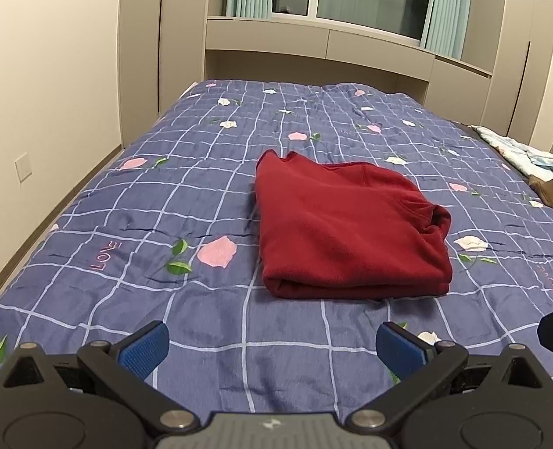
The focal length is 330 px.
Operator: Find the depth of the blue checked floral quilt @ (191,187).
Robot: 44.4 centimeters
Operator: Report the depth value at the dark red fleece garment @ (349,227).
Robot: 31.9 centimeters
Operator: Could you check which is nearer to the camera, pixel (415,193) or pixel (490,62)?
Robot: pixel (415,193)
Operator: Please compute the straight-line distance between the blue checked floral quilt @ (191,187) and the dark red fleece garment @ (349,227).
Robot: 23.5 centimeters
Operator: How far does pixel (424,75) lie from the point of view of this shot?
Robot: 173.1 centimeters
Operator: Estimate depth: pixel (263,21).
Robot: 158.8 centimeters
Operator: Find the real distance, not the image one, between pixel (424,75) and pixel (91,66).
Robot: 191.2 centimeters
Operator: please estimate depth for pixel (91,66)
Robot: 136.1 centimeters
